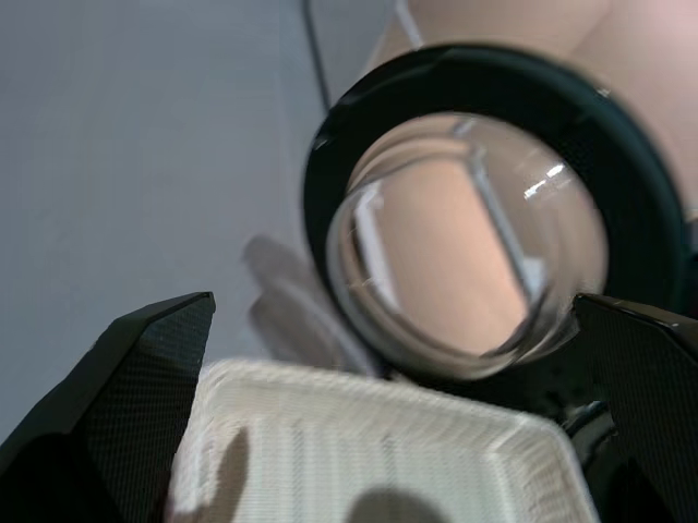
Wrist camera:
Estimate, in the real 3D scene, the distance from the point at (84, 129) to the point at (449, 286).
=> 83.2 cm.
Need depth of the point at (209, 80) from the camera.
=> 111.9 cm.
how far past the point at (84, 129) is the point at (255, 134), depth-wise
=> 20.3 cm.
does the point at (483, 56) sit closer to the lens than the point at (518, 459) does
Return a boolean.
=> True
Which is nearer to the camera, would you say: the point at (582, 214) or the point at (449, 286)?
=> The point at (582, 214).
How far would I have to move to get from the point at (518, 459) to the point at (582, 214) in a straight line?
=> 32.1 cm.
